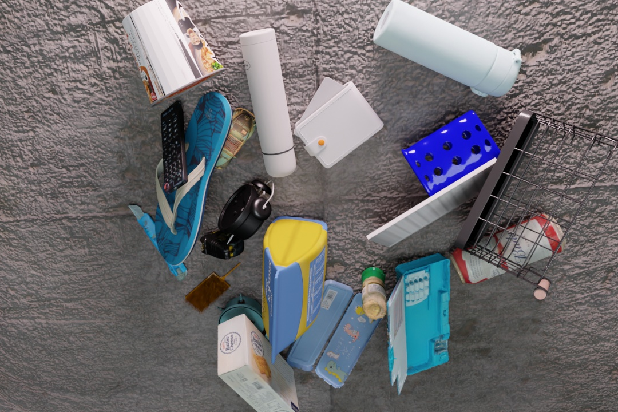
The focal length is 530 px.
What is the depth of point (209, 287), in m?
0.967
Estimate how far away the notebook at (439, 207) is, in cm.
82.3
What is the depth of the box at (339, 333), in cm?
99.2
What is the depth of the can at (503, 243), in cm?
87.0
